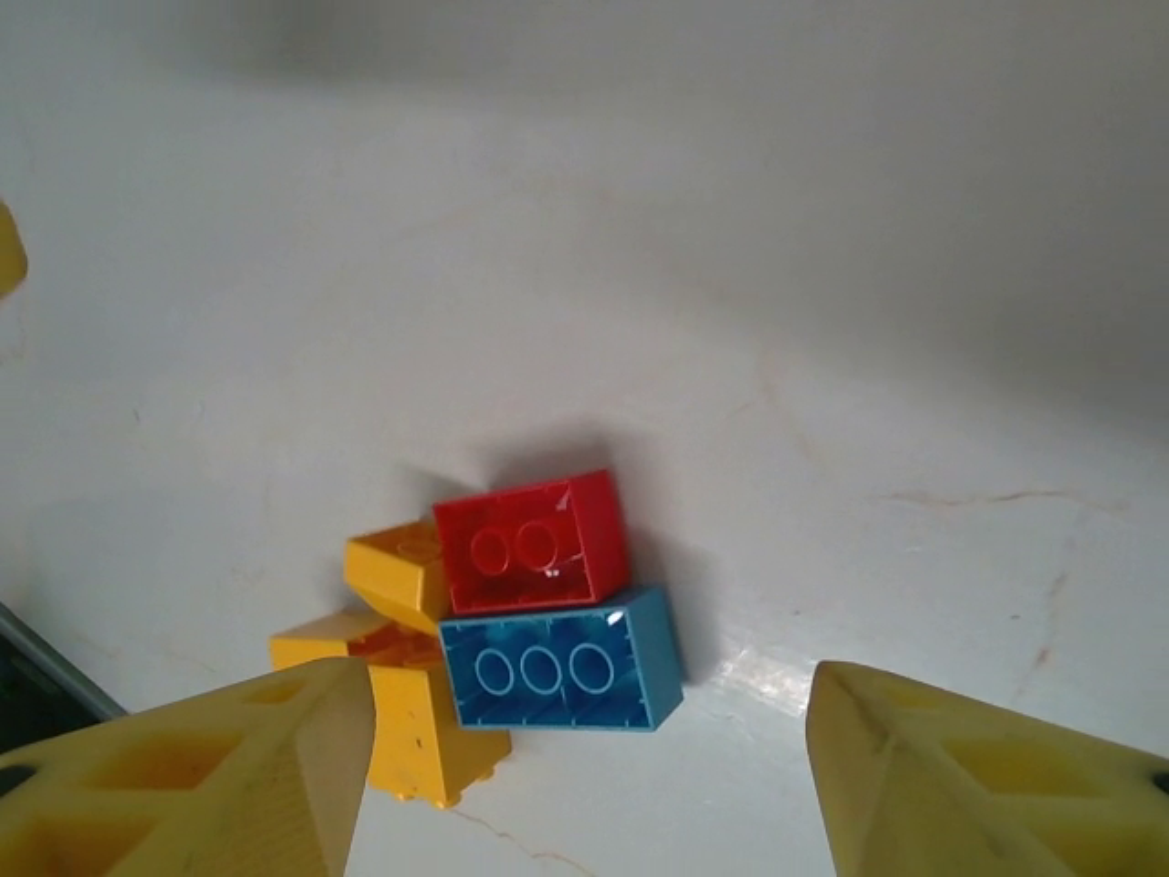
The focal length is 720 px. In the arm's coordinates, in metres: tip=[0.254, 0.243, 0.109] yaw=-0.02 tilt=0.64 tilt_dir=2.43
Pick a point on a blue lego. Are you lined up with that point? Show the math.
Blue lego: pixel (594, 667)
Spot straight below the gripper: (782, 550)
Offset right in the picture ≈ -0.042 m
Offset up in the picture ≈ -0.033 m
Picture right, in the arm's axes = (cos(yaw), sin(yaw)) = (cos(-0.02), sin(-0.02)) = (1.000, -0.020)
Picture up, in the arm's axes = (-sin(yaw), cos(yaw)) = (0.020, 1.000)
Move = offset right × picture right + offset up × picture up = -0.042 × (1.000, -0.020) + (-0.033) × (0.020, 1.000) = (-0.043, -0.032) m
New position = tip + move = (0.254, 0.243) + (-0.043, -0.032) = (0.211, 0.211) m
Length of the move = √((-0.043)² + (-0.032)²) = 0.054 m
Lined up (within 0.02 m)? 0.054 ≥ 0.02, so no
